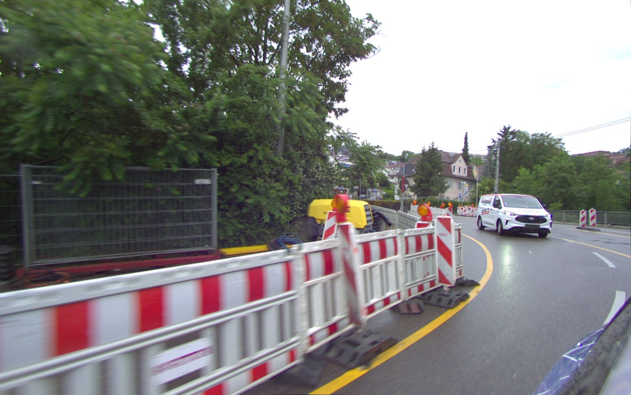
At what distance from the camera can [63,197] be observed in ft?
22.7

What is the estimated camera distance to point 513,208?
14.8m

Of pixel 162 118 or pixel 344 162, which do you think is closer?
pixel 162 118

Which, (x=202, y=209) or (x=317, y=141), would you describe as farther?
(x=317, y=141)

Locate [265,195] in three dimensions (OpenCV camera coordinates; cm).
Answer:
(-120, 5, 852)

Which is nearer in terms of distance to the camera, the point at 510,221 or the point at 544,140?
the point at 510,221

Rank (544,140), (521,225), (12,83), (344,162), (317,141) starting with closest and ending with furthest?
(12,83) → (344,162) → (317,141) → (521,225) → (544,140)

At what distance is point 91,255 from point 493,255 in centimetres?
983

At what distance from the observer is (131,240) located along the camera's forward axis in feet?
23.9

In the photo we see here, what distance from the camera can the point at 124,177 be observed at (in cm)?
693

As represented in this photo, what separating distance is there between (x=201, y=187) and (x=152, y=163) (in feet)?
4.82

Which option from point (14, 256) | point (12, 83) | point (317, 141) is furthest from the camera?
point (317, 141)

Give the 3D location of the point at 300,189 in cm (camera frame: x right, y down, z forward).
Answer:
(-35, -13, 1065)

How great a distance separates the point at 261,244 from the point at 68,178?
4.44 meters

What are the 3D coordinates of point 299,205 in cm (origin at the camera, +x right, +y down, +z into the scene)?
(-39, 35, 1050)

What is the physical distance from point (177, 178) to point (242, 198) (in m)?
1.75

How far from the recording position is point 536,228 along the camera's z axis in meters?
14.4

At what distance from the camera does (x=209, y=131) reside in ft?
26.4

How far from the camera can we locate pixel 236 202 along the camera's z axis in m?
9.50

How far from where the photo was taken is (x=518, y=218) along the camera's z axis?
47.4ft

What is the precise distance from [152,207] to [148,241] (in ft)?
3.25

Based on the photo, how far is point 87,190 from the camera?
688 cm

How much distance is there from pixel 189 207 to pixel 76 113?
9.41 ft
